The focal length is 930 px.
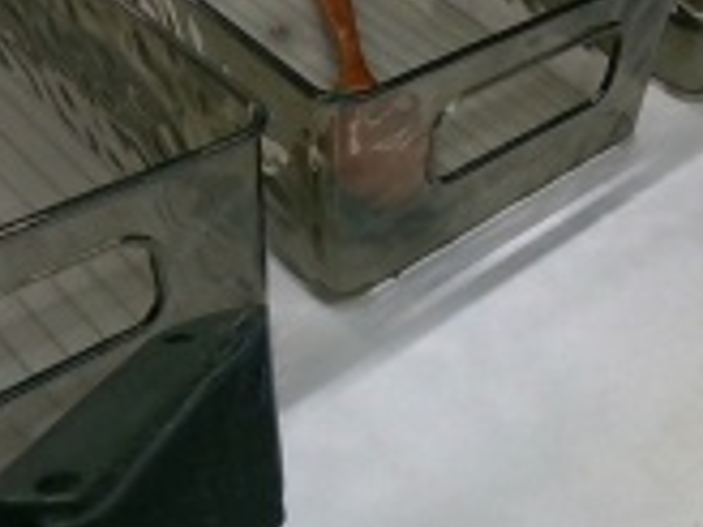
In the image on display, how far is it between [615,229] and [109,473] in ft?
0.875

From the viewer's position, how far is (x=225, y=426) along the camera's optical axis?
0.087 m

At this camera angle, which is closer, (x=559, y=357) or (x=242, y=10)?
(x=559, y=357)

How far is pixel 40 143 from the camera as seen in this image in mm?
335

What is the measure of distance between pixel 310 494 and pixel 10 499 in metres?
0.179

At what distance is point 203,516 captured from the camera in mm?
83

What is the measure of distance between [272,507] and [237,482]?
0.034 feet

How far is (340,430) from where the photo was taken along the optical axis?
0.257 m

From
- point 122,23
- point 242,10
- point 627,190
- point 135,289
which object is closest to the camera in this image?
point 122,23

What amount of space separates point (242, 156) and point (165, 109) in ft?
0.177

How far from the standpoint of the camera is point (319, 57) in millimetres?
376

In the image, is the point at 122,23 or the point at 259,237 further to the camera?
the point at 122,23

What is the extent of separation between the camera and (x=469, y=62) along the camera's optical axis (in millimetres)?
251

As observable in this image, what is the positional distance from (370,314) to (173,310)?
65 mm

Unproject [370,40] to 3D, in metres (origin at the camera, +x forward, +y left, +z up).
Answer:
(0.386, -0.009, 0.090)

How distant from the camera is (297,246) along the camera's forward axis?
11.13 inches

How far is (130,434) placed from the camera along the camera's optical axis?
0.077m

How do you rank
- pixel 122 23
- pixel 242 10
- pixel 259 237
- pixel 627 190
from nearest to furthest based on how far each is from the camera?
1. pixel 259 237
2. pixel 122 23
3. pixel 627 190
4. pixel 242 10

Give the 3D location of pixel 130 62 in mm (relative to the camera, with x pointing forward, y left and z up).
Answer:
(276, 58, 55)

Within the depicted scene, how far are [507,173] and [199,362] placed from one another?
0.226 metres

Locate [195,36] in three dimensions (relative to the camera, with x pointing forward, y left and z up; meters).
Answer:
(0.269, 0.040, 0.062)

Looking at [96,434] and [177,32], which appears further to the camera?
[177,32]

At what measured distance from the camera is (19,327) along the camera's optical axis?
0.278 metres
